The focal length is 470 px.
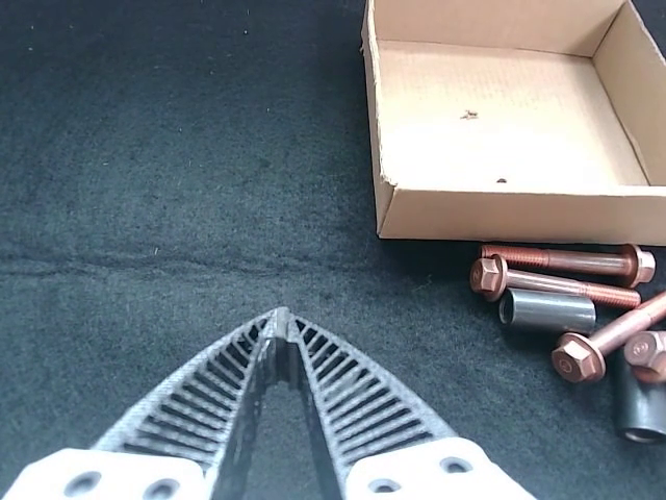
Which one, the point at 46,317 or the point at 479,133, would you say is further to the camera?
the point at 479,133

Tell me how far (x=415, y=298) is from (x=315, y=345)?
0.082 m

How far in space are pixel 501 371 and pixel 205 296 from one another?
11.2 cm

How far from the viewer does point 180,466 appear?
0.235 feet

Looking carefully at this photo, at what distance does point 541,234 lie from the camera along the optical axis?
190 mm

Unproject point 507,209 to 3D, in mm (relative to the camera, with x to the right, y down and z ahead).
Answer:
(68, -12, 174)

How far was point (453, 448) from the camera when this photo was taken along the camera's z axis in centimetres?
7.8

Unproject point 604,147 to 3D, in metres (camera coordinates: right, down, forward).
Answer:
(0.141, -0.048, 0.238)

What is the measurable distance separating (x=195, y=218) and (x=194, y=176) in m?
0.022

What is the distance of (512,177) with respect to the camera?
221mm

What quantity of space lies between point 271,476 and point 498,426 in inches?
3.09

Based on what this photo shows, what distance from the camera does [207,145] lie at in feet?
0.699

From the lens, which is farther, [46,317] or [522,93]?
[522,93]

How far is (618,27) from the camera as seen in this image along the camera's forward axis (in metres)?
0.258

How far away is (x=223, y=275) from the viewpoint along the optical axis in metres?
0.180

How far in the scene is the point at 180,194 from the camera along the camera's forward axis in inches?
7.78
